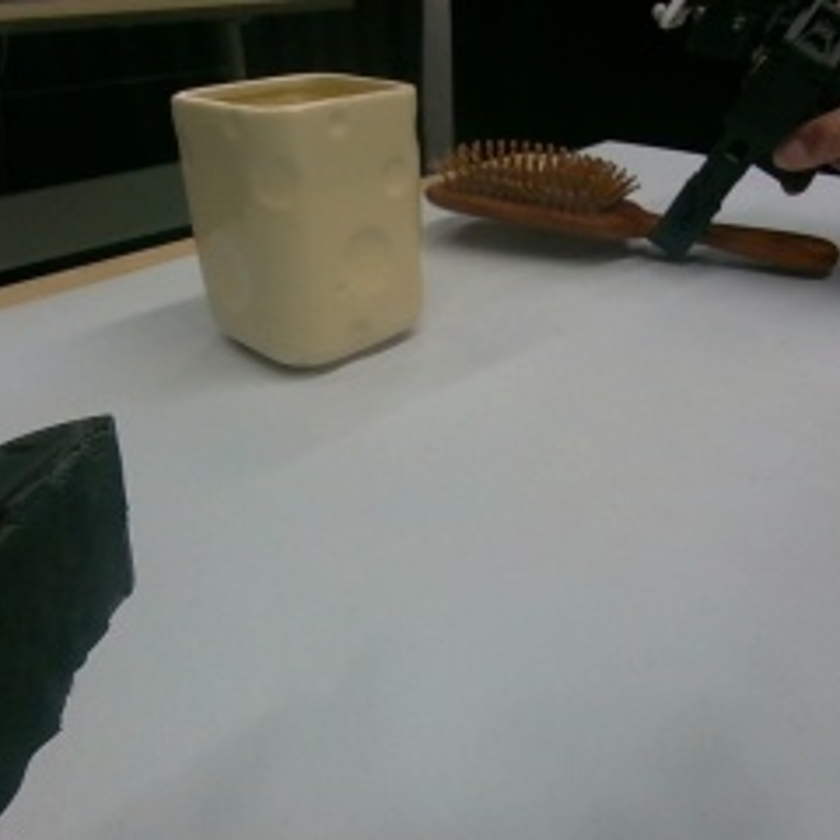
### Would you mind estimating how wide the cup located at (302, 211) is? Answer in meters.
0.098m

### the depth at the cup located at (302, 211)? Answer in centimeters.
29.5cm

